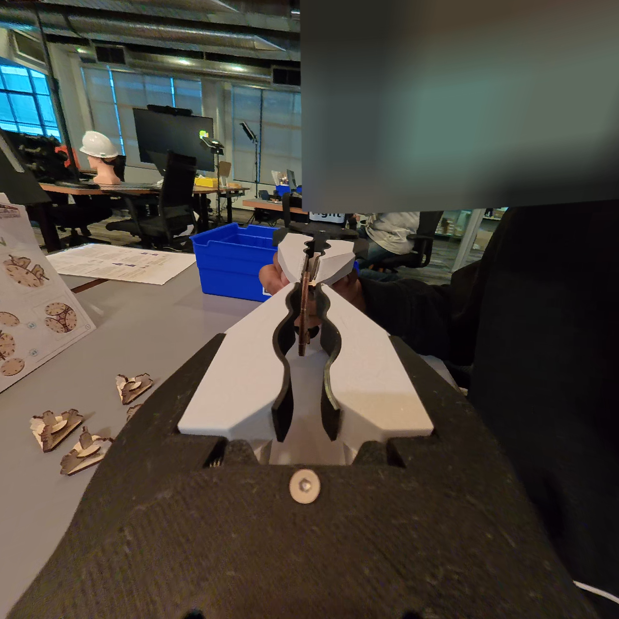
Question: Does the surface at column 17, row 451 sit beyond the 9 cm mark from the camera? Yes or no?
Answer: Yes

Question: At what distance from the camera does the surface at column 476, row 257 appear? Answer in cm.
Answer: 450.5

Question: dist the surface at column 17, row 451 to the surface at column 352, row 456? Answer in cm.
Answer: 25.2

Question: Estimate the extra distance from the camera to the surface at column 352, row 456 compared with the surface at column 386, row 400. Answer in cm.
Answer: 13.8

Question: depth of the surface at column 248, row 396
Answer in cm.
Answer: 7.2

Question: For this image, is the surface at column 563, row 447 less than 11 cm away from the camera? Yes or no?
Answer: No

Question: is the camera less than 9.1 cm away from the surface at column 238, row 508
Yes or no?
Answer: Yes

